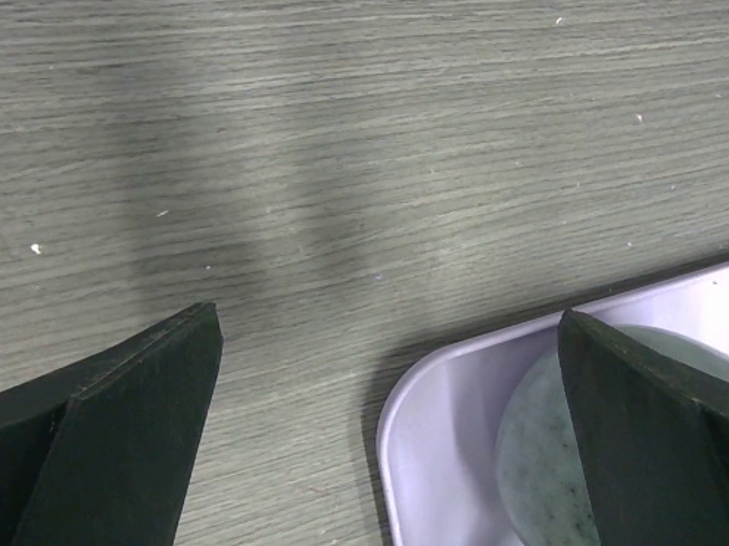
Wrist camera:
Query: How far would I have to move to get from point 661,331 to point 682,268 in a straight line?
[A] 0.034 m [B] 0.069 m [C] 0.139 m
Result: B
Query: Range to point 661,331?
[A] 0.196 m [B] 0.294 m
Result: A
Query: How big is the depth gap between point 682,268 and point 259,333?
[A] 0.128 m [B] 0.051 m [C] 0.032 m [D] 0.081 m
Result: B
